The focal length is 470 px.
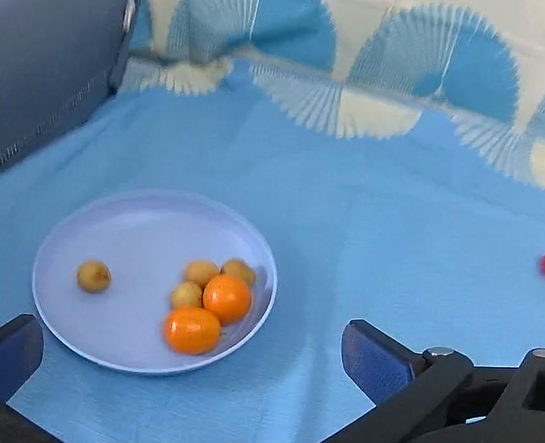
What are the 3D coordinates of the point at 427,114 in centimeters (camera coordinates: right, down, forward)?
(23.1, -15.3, 65.2)

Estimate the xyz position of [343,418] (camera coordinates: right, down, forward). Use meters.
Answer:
(0.054, 0.138, 0.310)

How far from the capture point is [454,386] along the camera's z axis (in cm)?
8.0

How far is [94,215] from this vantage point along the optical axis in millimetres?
408

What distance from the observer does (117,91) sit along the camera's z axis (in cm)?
67.5

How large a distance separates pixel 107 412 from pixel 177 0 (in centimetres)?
58.7

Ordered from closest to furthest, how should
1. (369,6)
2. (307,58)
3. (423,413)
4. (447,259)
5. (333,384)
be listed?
(423,413), (333,384), (447,259), (369,6), (307,58)

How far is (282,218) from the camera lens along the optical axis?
0.473 metres

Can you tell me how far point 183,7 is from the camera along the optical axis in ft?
2.134

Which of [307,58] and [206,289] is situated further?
[307,58]

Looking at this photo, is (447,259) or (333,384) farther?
(447,259)

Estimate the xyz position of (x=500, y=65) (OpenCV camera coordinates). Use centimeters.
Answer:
(35.5, -22.8, 62.9)

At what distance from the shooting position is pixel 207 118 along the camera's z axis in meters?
0.600

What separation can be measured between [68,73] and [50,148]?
12.2cm

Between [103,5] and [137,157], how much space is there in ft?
0.897

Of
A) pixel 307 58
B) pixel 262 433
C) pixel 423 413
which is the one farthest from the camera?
pixel 307 58

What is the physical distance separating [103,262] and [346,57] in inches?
18.60

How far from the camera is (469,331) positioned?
381mm

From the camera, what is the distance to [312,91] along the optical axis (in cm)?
66.0

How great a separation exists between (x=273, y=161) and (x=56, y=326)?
316 mm

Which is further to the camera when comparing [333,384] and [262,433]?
[333,384]

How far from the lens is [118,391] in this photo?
30.2cm

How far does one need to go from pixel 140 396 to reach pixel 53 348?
7.6cm
